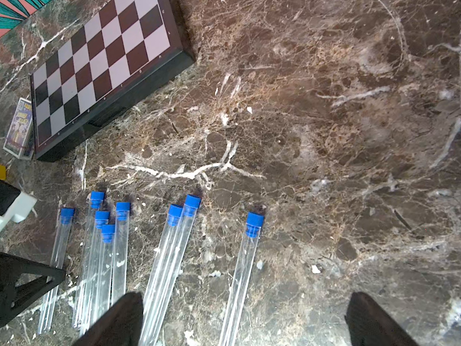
Q1. The tube at 245,257 — how far ahead of the fingertips along the approach axis?
A1. Around 11.6 cm forward.

Q2. How far are the tips of the gripper jaws from the blue stopper at 256,219?
A2. Something like 14.2 cm.

Q3. What side-to-side motion aligns the claw with the chessboard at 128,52?
A3. 14.9 cm to the left to line up with the chessboard.

Q4. How much approach distance remains between the fingertips and the chessboard?
A4. 27.8 cm or so.

